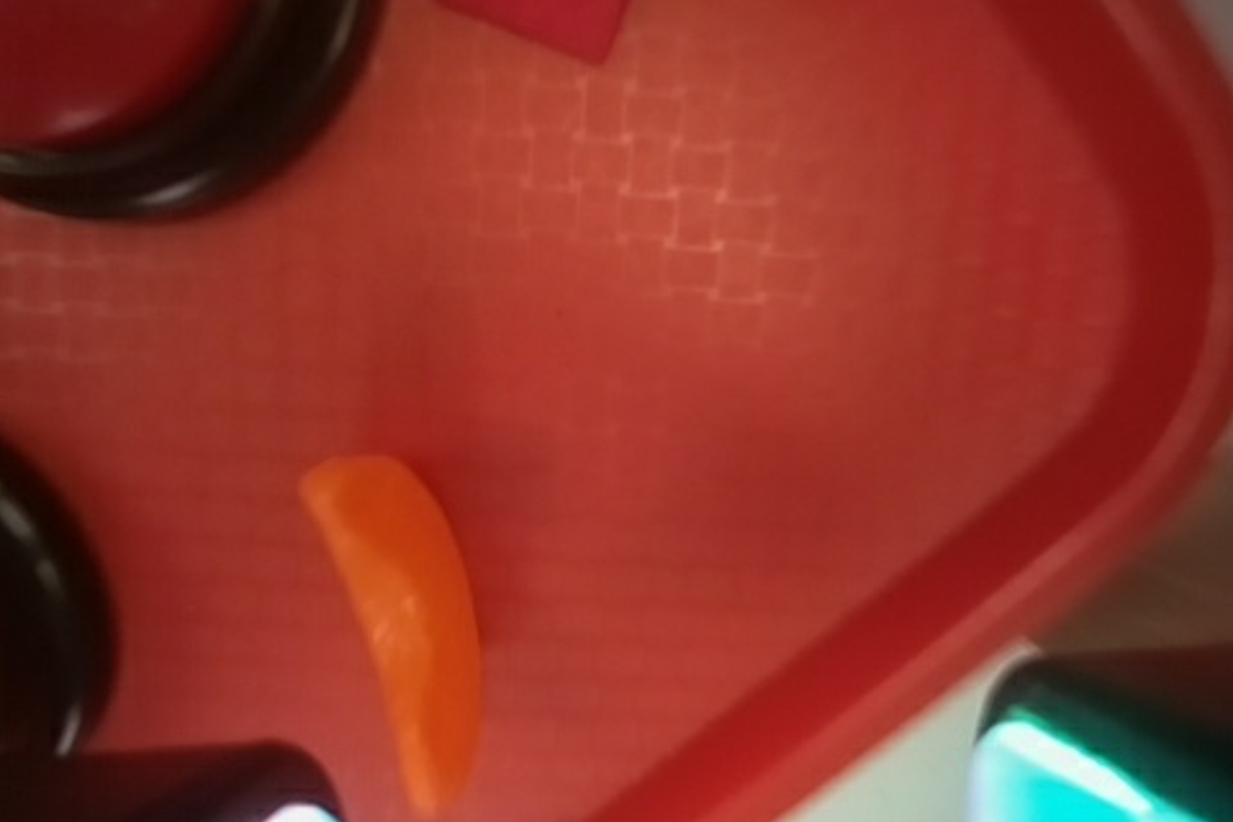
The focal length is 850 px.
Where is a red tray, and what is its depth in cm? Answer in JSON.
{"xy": [967, 301], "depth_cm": 15.4}
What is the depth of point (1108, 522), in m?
0.151
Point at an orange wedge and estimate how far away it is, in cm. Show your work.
Pixel: (402, 622)
Endpoints: (357, 456), (469, 776)
Apparent size = sqrt((469 - 357)**2 + (776 - 456)**2) = 339 px
True size ~ 5.7 cm
Distance from the camera = focal length * true size / apparent size = 850 * 5.7 / 339 = 14.3 cm
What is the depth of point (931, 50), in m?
0.143
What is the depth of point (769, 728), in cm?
16.2
